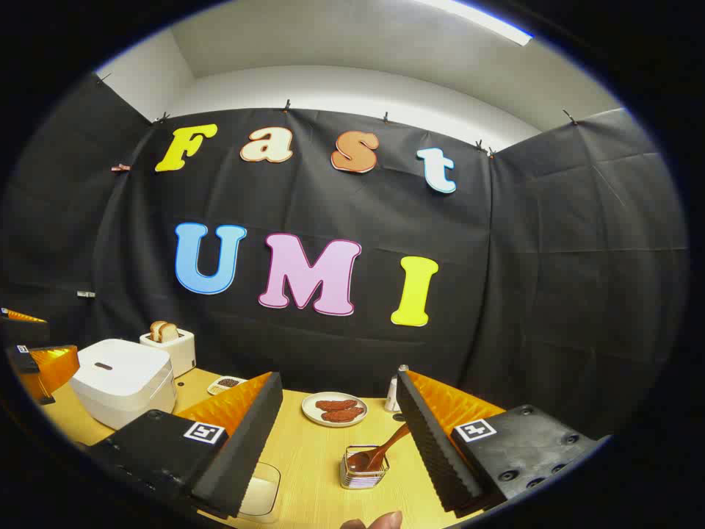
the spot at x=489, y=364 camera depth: 0.810 metres
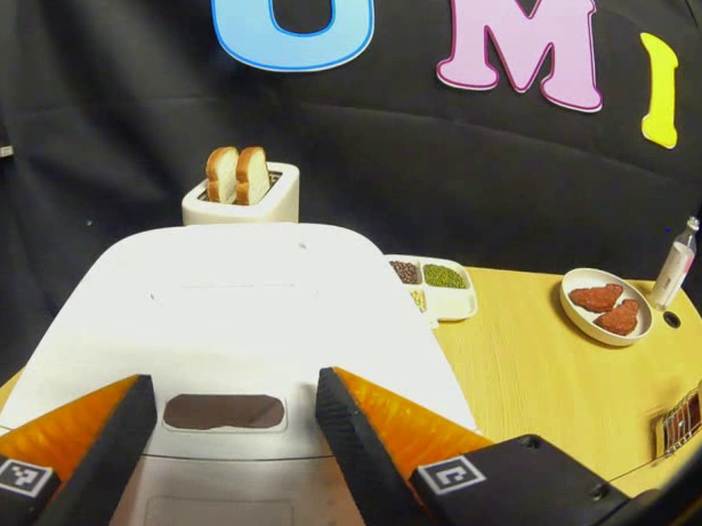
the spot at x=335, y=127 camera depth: 0.591 metres
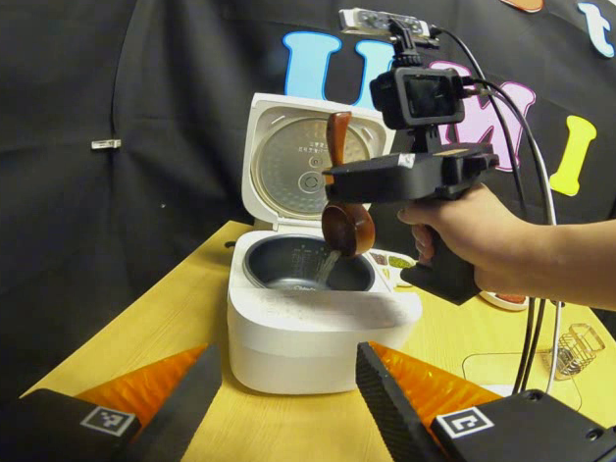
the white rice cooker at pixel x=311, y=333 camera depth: 0.307 metres
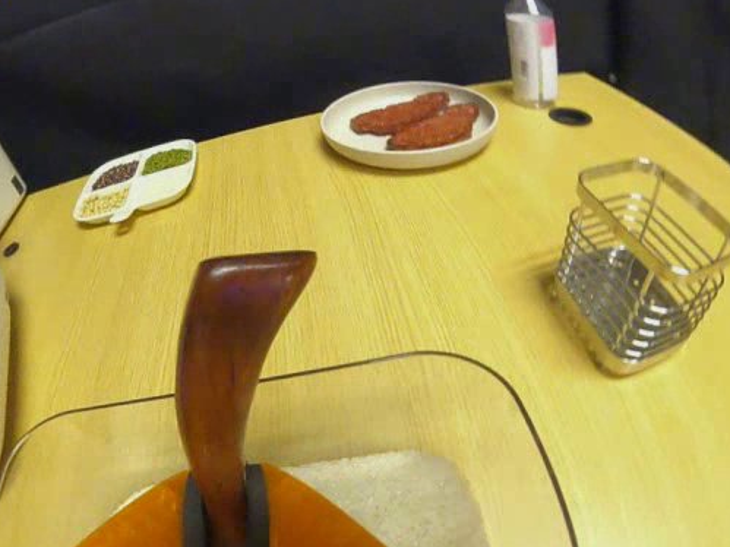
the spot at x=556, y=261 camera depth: 0.342 metres
